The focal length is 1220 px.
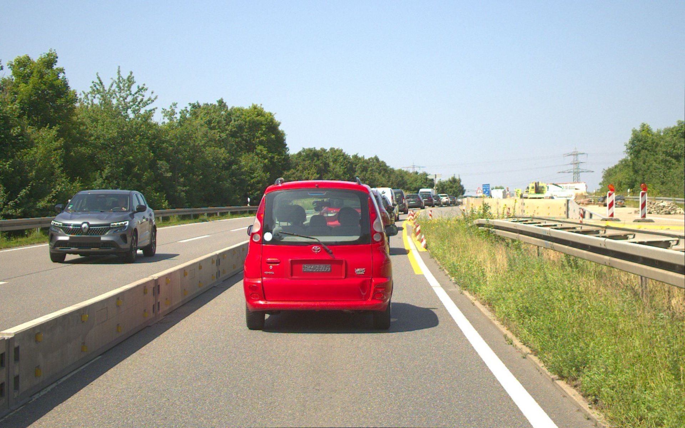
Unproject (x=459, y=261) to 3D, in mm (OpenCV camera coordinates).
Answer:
(2264, 980, 23187)

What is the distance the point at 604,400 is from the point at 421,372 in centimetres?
250

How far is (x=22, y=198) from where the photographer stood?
45049mm

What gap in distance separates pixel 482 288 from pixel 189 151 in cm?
6182

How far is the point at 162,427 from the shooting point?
7967 mm

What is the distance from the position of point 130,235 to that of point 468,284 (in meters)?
10.9

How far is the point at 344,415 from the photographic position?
331 inches

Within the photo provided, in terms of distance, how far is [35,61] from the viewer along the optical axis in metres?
56.9

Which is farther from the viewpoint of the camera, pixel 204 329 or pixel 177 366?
pixel 204 329

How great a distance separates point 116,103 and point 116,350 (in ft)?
176

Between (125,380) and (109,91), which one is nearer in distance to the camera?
(125,380)

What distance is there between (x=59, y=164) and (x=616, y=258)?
40.1 meters

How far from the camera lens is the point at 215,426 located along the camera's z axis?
314 inches

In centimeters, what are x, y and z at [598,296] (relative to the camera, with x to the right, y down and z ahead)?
(272, 91, 1289)

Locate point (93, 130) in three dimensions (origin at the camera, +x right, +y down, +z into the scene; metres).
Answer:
(-12.18, -3.92, 60.40)

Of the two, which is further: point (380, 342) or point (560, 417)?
point (380, 342)

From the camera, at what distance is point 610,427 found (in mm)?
7688

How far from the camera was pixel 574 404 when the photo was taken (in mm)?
8845

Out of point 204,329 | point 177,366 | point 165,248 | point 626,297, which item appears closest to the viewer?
point 177,366

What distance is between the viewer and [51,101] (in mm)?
55783

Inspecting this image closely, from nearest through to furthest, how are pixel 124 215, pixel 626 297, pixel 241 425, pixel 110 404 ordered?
pixel 241 425, pixel 110 404, pixel 626 297, pixel 124 215

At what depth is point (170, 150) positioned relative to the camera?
251 ft

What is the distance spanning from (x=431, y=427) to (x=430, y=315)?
7.39 meters
